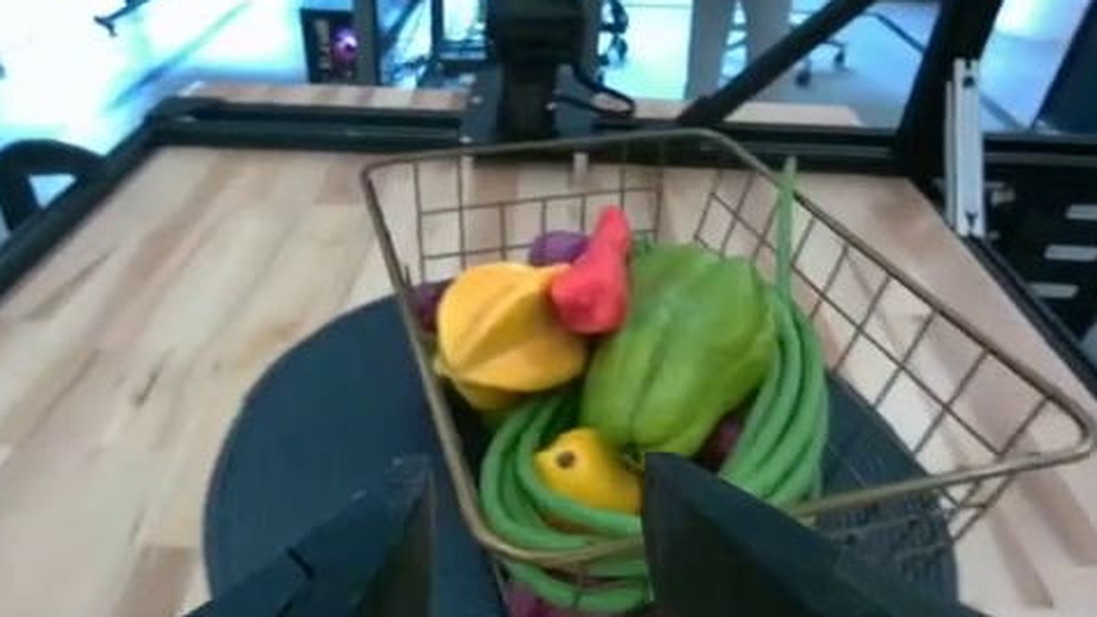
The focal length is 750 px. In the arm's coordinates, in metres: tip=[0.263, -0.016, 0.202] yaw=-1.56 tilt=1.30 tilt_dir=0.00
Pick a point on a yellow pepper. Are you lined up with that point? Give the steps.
Yellow pepper: pixel (585, 474)
Spot straight below the gripper: below the picture
Error right in the picture ~ 0.040 m
Error up in the picture ~ 0.135 m
Picture right, in the arm's axes = (cos(yaw), sin(yaw)) = (cos(-1.56), sin(-1.56)) = (0.011, -1.000)
Picture up, in the arm's axes = (-sin(yaw), cos(yaw)) = (1.000, 0.011)
Move = error right * picture right + error up * picture up = 0.040 * (0.011, -1.000) + 0.135 * (1.000, 0.011) = (0.135, -0.039) m
Target = tip + move = (0.263, -0.016) + (0.135, -0.039) = (0.398, -0.055) m
Distance to move = sqrt(0.135**2 + (-0.039)**2) = 0.141 m
Lined up (within 0.02 m)? 0.141 >= 0.02, so no
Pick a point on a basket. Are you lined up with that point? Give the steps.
Basket: pixel (919, 400)
Spot straight below the gripper: below the picture
Error right in the picture ~ 0.272 m
Error up in the picture ~ 0.276 m
Picture right, in the arm's axes = (cos(yaw), sin(yaw)) = (cos(-1.56), sin(-1.56)) = (0.011, -1.000)
Picture up, in the arm's axes = (-sin(yaw), cos(yaw)) = (1.000, 0.011)
Move = error right * picture right + error up * picture up = 0.272 * (0.011, -1.000) + 0.276 * (1.000, 0.011) = (0.279, -0.269) m
Target = tip + move = (0.263, -0.016) + (0.279, -0.269) = (0.542, -0.285) m
Distance to move = sqrt(0.279**2 + (-0.269)**2) = 0.388 m
Lined up (within 0.02 m)? 0.388 >= 0.02, so no
